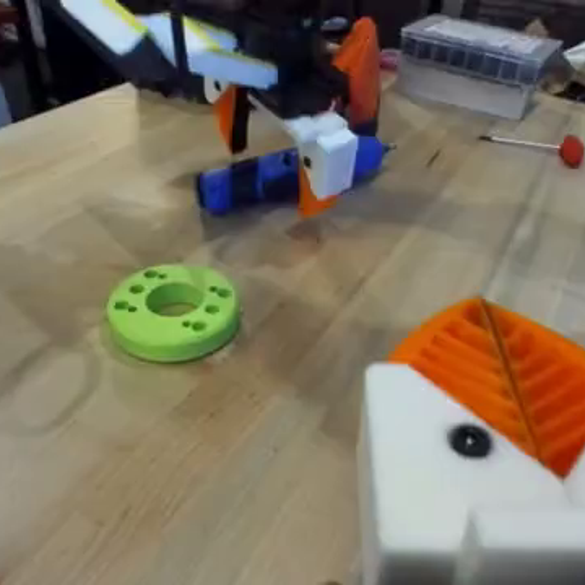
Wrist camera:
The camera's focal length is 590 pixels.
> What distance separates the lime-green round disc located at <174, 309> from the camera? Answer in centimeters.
It's about 42.9 cm away.
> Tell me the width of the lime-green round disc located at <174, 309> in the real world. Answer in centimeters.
Roughly 8.7 cm.
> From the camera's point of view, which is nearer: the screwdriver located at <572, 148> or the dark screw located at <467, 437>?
That would be the dark screw.
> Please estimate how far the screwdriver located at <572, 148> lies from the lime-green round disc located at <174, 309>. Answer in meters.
Estimated: 0.519 m.
